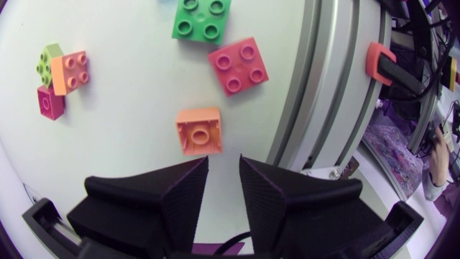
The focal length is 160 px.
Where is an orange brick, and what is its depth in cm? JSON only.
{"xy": [199, 131], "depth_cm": 12.1}
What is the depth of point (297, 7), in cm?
9.7
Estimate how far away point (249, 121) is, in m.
0.139
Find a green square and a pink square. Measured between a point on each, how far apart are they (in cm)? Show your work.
Green square: pixel (203, 17), depth ≈ 8.3 cm
Pink square: pixel (238, 65), depth ≈ 9.8 cm
Offset in the image plane ≈ 3.4 cm
Depth offset = 9.8 - 8.3 = 1.5 cm
Distance = √(offset in the image plane² + depth offset²) = √(3.4² + 1.5²) = 3.7 cm
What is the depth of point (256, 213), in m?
0.068
